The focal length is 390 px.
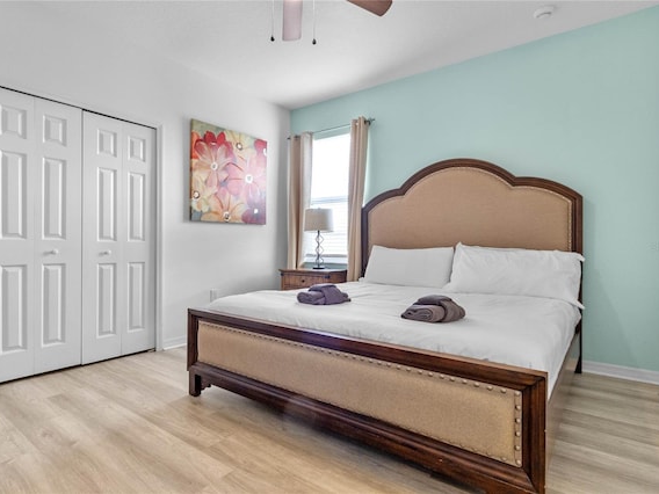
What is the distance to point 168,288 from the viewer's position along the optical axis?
3.58 metres

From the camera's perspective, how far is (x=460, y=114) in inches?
142

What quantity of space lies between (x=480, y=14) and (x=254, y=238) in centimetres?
300

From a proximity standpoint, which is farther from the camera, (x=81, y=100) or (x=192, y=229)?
(x=192, y=229)

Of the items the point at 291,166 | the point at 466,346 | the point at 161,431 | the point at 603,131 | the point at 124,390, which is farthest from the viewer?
the point at 291,166

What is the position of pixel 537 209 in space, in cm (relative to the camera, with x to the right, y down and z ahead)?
(167, -30, 315)

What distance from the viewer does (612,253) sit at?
2.94m

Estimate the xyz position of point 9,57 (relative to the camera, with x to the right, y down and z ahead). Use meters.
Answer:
(-2.16, -1.28, 2.57)

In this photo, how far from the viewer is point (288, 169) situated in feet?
15.7

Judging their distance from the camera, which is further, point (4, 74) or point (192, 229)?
point (192, 229)

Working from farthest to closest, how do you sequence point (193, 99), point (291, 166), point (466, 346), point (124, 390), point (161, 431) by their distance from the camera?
point (291, 166) → point (193, 99) → point (124, 390) → point (161, 431) → point (466, 346)

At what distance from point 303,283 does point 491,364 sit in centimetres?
277

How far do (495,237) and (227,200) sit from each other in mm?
2635

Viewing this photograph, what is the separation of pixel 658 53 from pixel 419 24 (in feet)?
5.48

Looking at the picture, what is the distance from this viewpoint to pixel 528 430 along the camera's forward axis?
4.42ft

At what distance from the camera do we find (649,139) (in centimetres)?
279

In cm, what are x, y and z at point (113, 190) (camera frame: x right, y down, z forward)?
(-181, -47, 319)

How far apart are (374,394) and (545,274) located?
1.75 m

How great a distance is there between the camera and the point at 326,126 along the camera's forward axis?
14.9 ft

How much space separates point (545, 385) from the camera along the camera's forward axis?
4.33 feet

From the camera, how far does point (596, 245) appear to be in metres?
2.99

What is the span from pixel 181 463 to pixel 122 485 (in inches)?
9.2

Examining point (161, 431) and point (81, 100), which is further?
point (81, 100)
